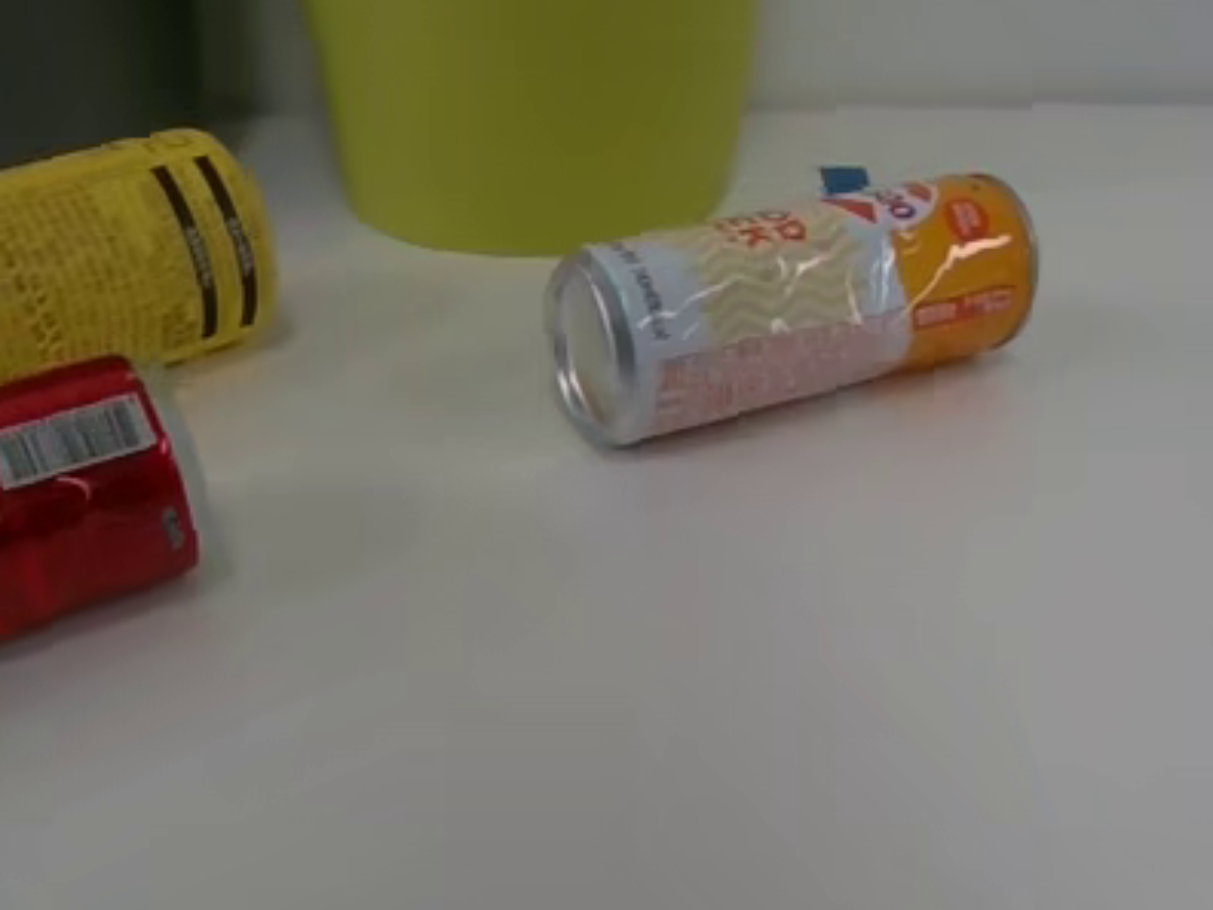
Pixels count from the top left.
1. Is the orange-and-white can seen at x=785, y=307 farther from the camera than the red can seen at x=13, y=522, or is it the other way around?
orange-and-white can
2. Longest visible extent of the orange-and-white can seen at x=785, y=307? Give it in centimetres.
13.9
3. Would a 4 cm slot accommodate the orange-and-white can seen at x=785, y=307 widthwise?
No
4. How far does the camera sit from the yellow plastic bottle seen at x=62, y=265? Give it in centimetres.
32.1
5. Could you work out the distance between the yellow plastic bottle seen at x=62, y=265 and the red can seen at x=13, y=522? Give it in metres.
0.109
